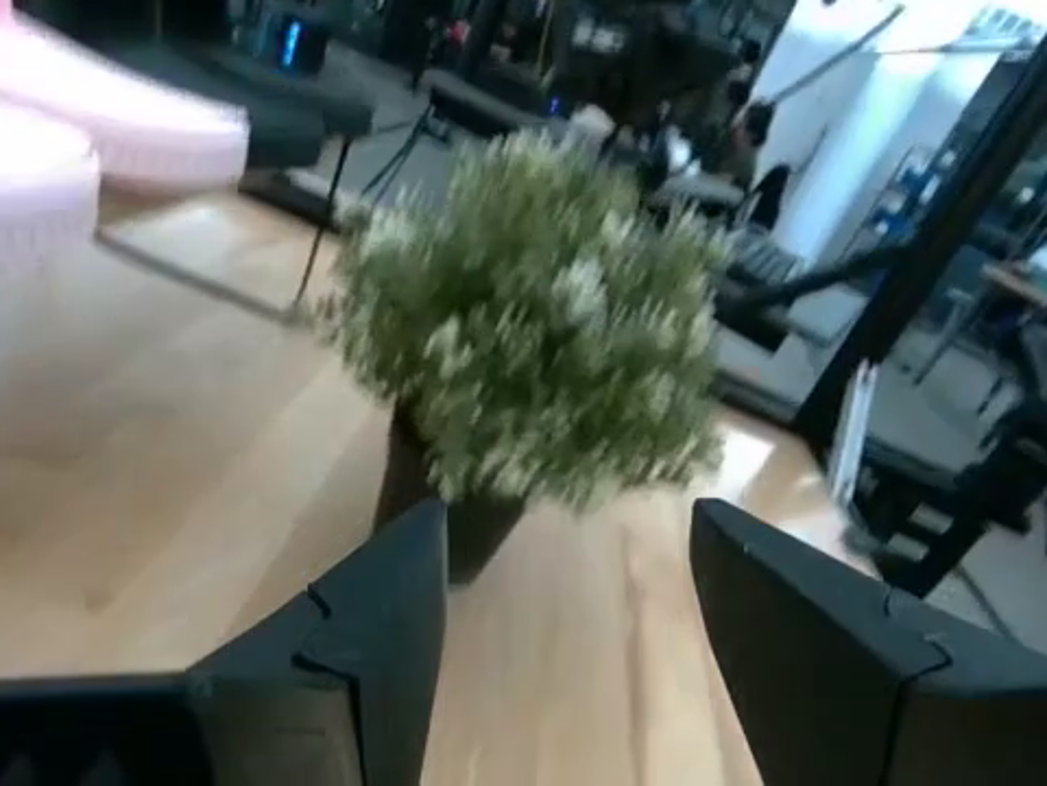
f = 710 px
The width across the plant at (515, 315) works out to 18.1 cm.
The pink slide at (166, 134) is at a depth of 26.2 cm.
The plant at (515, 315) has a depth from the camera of 29.7 cm.
